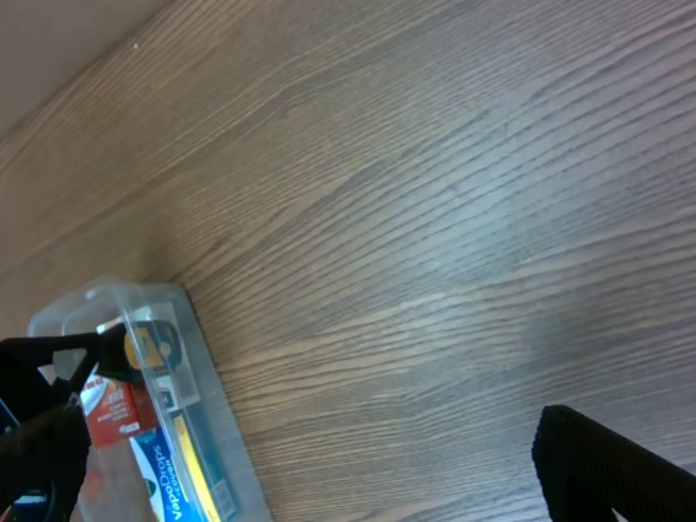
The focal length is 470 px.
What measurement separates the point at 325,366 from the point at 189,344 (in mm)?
139

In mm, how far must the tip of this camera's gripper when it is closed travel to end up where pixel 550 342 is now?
318

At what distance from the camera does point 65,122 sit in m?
0.537

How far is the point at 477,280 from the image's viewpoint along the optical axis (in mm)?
384

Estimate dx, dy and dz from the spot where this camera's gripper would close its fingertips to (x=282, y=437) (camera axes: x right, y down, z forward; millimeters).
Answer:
(-55, 135, 354)

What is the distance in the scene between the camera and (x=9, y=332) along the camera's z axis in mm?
585

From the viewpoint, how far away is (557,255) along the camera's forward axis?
364 mm

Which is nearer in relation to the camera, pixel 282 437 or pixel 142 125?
pixel 282 437

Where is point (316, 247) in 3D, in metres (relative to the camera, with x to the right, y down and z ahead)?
(-0.029, -0.013, 0.430)

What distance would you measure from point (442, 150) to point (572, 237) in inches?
4.60

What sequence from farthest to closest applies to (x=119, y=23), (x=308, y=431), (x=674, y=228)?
1. (x=119, y=23)
2. (x=308, y=431)
3. (x=674, y=228)

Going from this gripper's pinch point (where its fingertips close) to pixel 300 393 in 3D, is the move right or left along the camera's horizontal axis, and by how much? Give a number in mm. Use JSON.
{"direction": "left", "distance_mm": 36}

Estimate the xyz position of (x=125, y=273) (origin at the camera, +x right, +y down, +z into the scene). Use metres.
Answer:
(-0.252, 0.014, 0.511)

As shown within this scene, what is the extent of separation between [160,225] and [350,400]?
0.886 feet

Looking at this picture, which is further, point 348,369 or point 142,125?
point 142,125

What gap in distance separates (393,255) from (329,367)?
11.8 cm

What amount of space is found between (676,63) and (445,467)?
0.340 metres

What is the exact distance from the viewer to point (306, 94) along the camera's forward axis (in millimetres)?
428

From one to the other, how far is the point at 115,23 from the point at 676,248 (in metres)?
0.551

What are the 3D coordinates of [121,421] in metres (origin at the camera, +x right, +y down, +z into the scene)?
(-0.208, 0.147, 0.412)

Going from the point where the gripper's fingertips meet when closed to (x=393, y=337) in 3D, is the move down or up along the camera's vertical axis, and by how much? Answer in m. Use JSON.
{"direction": "down", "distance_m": 0.031}

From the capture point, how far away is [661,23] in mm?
337

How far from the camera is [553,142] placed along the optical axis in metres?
0.362

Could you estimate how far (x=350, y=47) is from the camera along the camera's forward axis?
0.412m

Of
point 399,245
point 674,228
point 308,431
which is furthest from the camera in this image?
point 308,431

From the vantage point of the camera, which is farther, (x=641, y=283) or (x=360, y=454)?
(x=360, y=454)

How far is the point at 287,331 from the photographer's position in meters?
0.442
